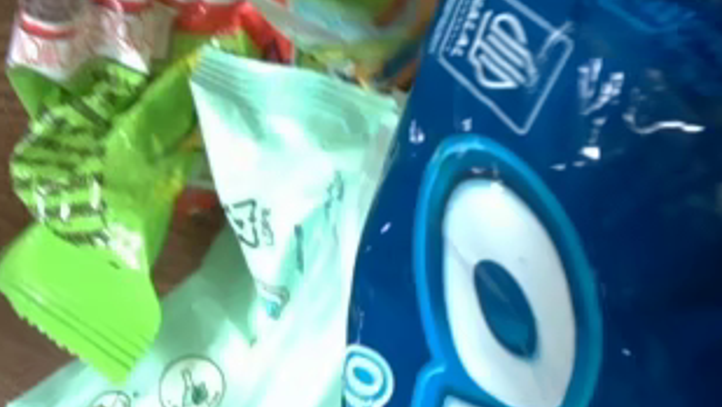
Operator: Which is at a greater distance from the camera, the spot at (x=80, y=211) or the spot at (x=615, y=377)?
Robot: The more distant is the spot at (x=80, y=211).
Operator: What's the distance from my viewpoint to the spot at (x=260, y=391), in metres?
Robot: Around 0.134 metres.
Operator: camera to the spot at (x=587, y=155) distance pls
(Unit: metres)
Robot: Depth: 0.068 metres.
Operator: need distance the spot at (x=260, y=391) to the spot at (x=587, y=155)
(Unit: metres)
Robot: 0.085 metres or so.
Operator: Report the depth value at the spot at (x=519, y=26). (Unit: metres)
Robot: 0.071 metres from the camera.
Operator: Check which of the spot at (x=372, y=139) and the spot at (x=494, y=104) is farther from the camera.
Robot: The spot at (x=372, y=139) sits farther back.
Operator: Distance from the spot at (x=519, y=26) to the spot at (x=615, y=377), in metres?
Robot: My estimate is 0.035 metres.
